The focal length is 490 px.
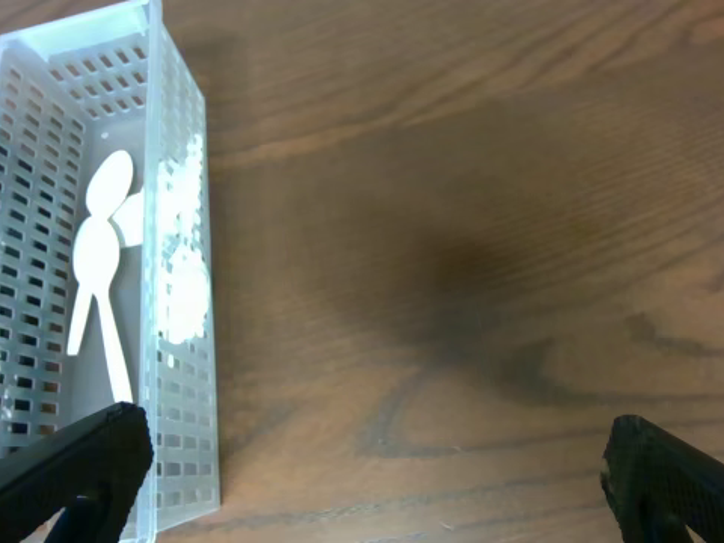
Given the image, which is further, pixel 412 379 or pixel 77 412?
pixel 77 412

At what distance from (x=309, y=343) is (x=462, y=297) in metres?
0.101

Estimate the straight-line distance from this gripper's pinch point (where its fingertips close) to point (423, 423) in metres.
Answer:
0.200

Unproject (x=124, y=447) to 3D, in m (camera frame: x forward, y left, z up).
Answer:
(0.091, 0.044, -0.032)

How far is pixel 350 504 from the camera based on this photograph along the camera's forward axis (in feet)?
0.904

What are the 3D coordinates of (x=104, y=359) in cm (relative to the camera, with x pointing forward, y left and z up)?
(33.2, 17.3, -5.9)

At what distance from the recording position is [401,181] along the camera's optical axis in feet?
1.144

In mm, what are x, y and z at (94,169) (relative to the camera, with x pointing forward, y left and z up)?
(400, 217, 83)

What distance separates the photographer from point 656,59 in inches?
13.74

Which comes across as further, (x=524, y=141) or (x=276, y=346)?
(x=524, y=141)

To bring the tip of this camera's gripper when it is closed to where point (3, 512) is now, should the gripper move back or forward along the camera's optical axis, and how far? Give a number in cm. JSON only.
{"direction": "back", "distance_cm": 3.2}

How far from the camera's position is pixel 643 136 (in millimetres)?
328

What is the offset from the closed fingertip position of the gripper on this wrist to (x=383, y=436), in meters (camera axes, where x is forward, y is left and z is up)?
(0.191, -0.011, -0.062)

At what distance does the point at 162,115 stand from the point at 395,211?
0.160 meters

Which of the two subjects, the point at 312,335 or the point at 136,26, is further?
the point at 136,26

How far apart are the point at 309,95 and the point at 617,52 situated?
0.237 m

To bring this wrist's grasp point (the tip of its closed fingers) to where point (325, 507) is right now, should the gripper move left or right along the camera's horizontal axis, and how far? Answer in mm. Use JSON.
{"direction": "left", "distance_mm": 23}

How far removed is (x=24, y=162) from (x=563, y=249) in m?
0.367

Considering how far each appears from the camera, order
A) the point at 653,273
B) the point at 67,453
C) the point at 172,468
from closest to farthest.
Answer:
1. the point at 67,453
2. the point at 172,468
3. the point at 653,273

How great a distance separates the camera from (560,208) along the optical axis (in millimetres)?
319

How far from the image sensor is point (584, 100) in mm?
347

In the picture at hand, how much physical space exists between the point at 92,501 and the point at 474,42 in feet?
1.306

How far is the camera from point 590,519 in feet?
0.826

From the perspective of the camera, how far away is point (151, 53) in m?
0.312

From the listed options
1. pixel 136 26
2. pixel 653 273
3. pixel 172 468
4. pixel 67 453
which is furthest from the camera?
pixel 136 26

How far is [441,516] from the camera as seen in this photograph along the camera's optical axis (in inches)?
10.43

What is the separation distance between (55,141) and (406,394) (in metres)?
0.322
